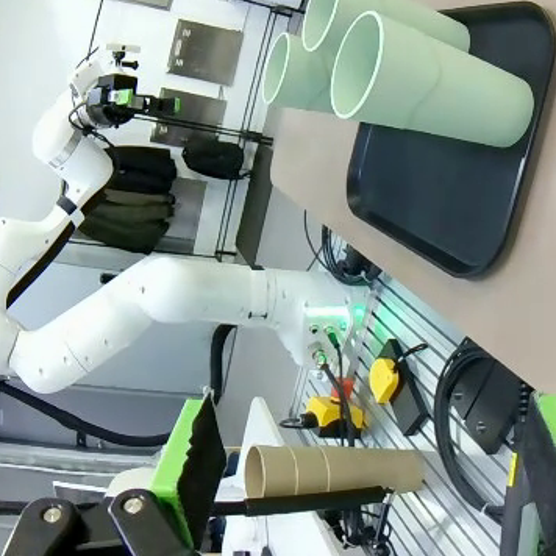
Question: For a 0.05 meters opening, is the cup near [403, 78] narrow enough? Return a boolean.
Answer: false

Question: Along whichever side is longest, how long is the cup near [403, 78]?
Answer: 0.173 meters

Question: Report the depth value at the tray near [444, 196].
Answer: 0.576 meters

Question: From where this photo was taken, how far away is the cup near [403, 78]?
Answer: 0.399 meters

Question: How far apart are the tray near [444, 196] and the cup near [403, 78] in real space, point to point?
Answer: 0.198 meters

